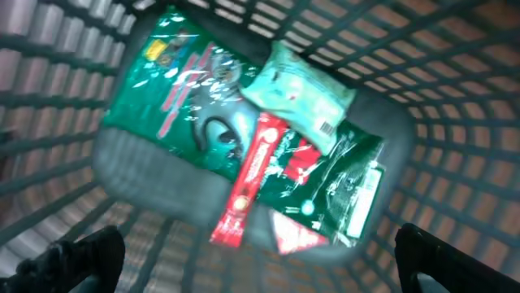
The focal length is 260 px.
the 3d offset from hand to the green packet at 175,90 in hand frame 9.1 cm to the left, 0.3 cm up, 20.6 cm forward
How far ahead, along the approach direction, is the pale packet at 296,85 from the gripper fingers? About 21.5 cm
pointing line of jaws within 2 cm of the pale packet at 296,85 No
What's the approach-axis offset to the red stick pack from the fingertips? About 18.3 cm
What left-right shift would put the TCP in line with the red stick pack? 1.0 cm to the left
